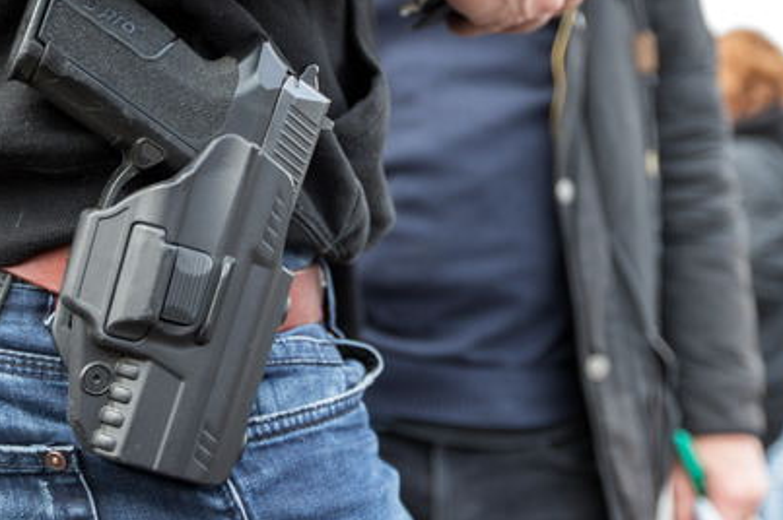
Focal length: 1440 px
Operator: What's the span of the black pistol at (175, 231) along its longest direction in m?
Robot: 0.177
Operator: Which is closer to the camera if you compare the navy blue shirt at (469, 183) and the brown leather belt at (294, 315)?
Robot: brown leather belt
